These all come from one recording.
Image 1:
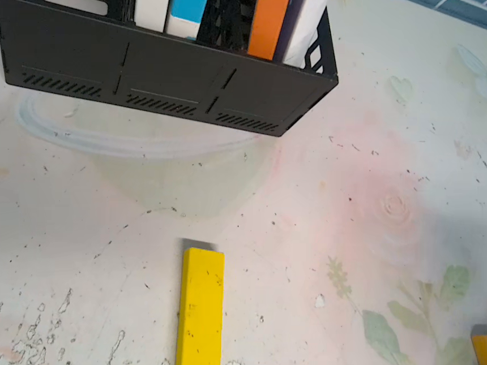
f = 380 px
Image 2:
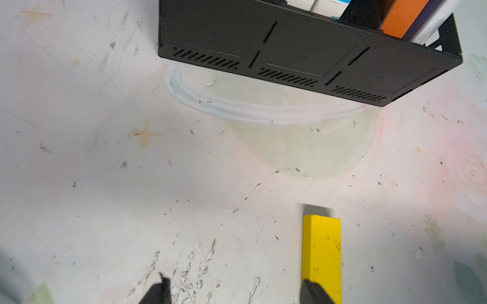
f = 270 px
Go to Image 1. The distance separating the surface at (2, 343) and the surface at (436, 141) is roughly 477 mm.
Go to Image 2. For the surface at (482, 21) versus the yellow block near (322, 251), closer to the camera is the yellow block near (322, 251).
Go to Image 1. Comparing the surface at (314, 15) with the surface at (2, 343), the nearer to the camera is the surface at (2, 343).
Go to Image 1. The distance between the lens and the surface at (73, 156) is 286 mm.
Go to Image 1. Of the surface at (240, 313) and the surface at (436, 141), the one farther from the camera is the surface at (436, 141).
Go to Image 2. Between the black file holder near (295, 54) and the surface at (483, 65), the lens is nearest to the black file holder near (295, 54).
